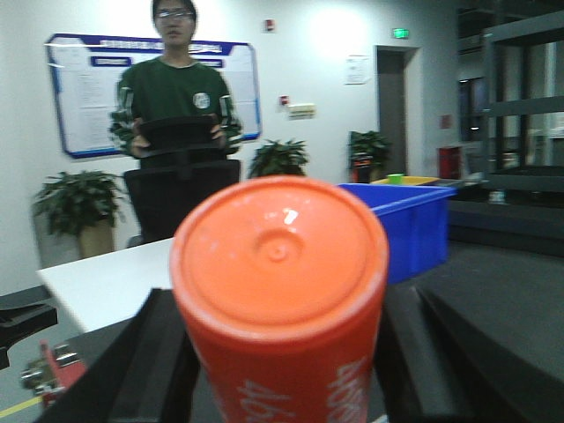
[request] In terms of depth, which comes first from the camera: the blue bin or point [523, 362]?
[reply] point [523, 362]
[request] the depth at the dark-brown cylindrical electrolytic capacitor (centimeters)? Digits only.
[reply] can't see any dark-brown cylindrical electrolytic capacitor
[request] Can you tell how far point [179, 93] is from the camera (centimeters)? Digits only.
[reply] 176.3
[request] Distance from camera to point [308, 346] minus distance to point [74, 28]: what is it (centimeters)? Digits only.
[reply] -301.8
